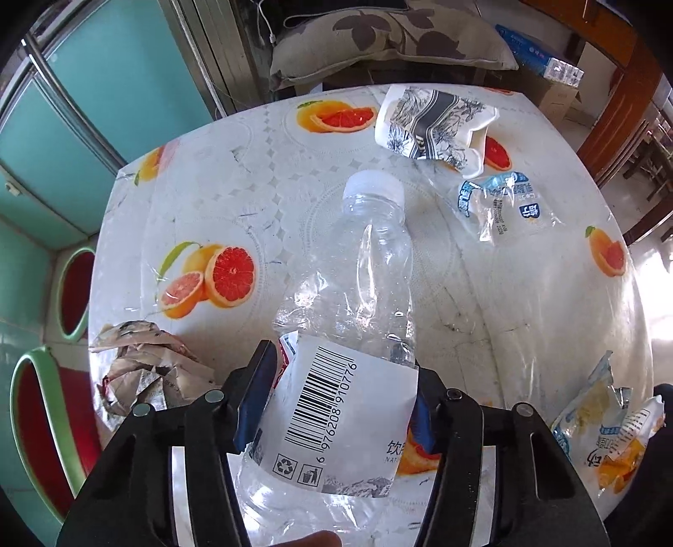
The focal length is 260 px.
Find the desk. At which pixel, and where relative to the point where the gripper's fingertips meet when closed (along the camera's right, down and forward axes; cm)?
(484, 295), offset (9.4, -2.4, 0.9)

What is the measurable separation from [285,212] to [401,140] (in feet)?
0.31

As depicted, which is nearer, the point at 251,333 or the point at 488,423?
the point at 488,423

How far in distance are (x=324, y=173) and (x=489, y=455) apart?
22.0 cm

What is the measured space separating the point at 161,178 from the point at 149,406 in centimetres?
21.7

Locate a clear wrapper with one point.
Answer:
[501, 206]

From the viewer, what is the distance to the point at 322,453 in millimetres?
71

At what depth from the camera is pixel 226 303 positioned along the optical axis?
0.495 ft

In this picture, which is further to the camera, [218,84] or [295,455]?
[218,84]

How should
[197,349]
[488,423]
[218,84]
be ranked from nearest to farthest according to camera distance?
[488,423] < [197,349] < [218,84]

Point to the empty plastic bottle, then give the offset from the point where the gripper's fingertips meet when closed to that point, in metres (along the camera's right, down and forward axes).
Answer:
[349, 337], offset (0.008, -0.010, -0.026)

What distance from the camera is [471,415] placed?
64 mm

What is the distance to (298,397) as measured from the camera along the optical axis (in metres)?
0.08

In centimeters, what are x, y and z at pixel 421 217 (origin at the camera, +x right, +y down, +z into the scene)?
(5.9, -4.0, 16.0)

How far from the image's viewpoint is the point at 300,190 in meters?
0.17

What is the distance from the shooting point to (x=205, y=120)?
1.516 feet

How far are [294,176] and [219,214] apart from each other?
0.06 metres

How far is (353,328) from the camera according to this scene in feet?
0.35

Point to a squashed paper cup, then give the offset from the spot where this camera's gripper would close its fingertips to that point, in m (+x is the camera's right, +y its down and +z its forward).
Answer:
[433,122], offset (0.072, -0.144, 0.018)

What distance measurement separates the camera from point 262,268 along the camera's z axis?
0.513 feet

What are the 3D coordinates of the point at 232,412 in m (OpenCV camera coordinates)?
(-0.031, 0.042, 0.069)
